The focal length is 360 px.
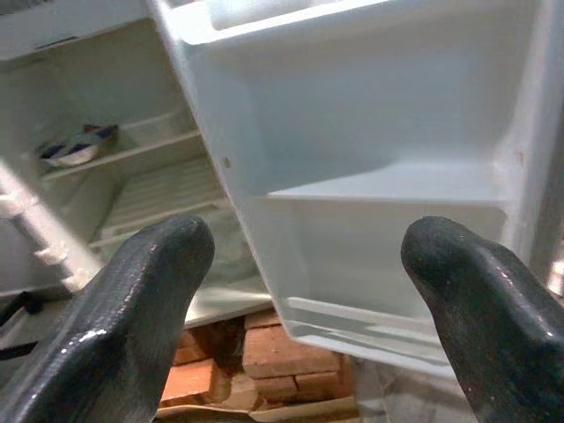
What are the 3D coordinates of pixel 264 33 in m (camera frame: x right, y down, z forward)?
(-0.019, -0.171, 0.345)

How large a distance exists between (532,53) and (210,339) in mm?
898

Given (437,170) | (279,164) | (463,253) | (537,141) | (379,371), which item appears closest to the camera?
(463,253)

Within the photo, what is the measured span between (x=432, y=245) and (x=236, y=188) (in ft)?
1.364

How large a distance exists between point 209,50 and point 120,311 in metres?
0.379

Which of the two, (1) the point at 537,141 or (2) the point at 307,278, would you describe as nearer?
(1) the point at 537,141

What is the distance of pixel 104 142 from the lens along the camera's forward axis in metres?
0.691

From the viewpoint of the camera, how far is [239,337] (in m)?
1.031

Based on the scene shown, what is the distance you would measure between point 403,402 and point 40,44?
100.0cm

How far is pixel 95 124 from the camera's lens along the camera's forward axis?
828 millimetres

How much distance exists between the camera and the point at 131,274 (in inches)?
2.60

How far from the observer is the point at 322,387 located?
0.806 m

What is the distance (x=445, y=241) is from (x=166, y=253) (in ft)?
0.210

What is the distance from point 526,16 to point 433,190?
17.5 cm

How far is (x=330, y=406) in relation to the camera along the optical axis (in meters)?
0.812

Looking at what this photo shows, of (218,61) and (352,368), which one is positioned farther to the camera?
(352,368)

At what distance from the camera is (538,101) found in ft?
0.955

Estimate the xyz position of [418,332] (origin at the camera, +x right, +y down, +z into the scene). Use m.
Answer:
(0.206, 0.187, 0.548)

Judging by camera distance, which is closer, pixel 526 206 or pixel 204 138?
pixel 526 206

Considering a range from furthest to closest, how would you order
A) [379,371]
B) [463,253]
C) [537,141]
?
[379,371], [537,141], [463,253]

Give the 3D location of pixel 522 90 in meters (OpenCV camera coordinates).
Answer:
(0.222, -0.113, 0.331)

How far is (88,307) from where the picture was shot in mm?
61

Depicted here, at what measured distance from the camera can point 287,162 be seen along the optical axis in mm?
509
